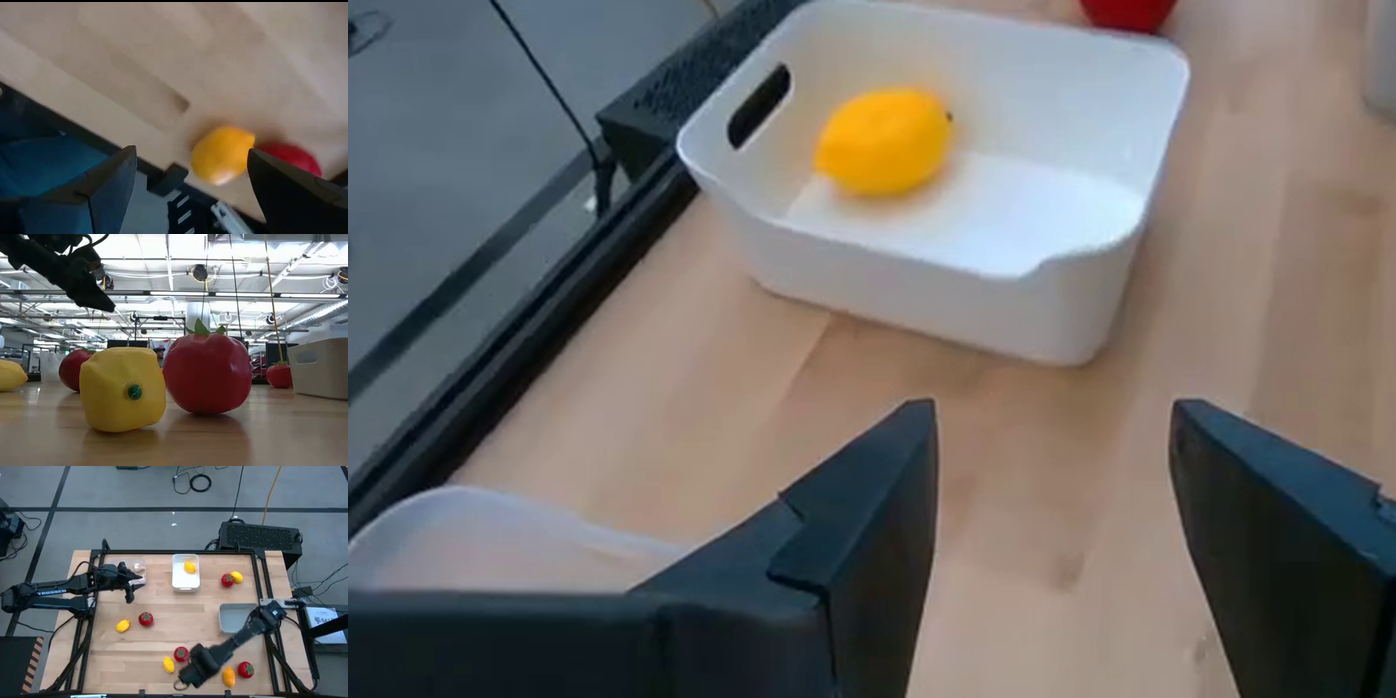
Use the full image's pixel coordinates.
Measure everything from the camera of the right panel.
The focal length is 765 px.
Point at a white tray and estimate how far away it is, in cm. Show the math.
Pixel: (1101, 121)
Endpoints: (875, 321), (959, 10)
Apparent size = √((959 - 875)² + (321 - 10)²) = 322 px
Actual size ≈ 15.5 cm
Distance = focal length · actual size / apparent size = 765 · 15.5 / 322 = 36.8 cm
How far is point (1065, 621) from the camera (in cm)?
26.2
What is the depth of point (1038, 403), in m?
0.319
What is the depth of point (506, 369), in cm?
32.4
